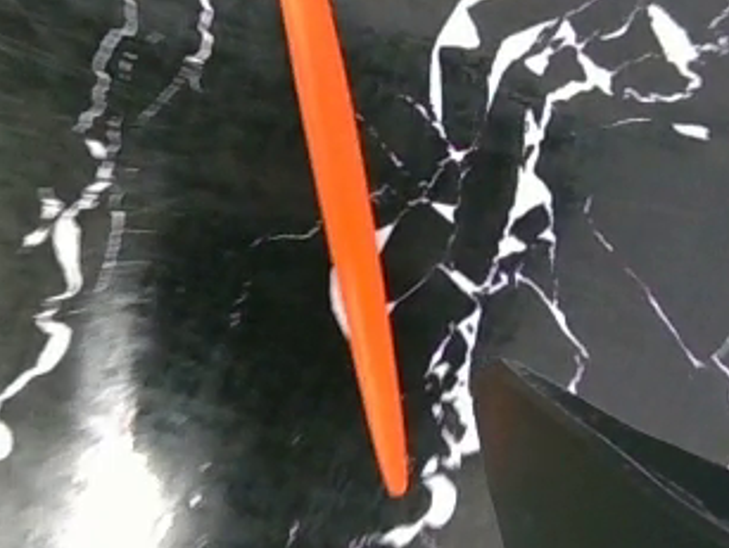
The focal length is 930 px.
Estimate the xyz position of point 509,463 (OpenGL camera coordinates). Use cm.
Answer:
(2.0, -2.6, -13.4)

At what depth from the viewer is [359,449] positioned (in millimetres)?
180

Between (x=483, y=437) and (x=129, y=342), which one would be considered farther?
(x=129, y=342)

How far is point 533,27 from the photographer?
16.9 cm

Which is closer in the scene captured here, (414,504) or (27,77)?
(27,77)

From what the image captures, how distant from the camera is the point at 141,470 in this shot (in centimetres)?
17.6

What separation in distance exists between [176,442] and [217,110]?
0.06 metres

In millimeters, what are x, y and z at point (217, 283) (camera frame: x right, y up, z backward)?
(-28, -2, -171)

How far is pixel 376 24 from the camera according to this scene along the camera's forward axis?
166mm

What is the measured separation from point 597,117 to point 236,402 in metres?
0.08

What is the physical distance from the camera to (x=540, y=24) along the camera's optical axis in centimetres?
16.9

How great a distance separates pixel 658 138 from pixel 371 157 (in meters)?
0.05

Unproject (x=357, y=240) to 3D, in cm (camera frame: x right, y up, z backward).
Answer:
(-0.2, 0.6, -16.8)

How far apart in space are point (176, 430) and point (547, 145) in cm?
8.7

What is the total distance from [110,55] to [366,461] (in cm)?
9.0

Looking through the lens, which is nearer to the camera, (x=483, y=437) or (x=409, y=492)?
(x=483, y=437)

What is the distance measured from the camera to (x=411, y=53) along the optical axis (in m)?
0.17

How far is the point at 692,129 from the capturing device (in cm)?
17.5

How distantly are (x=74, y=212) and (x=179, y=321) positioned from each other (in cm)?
2.8

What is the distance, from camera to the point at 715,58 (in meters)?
0.17

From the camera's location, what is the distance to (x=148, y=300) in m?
0.17
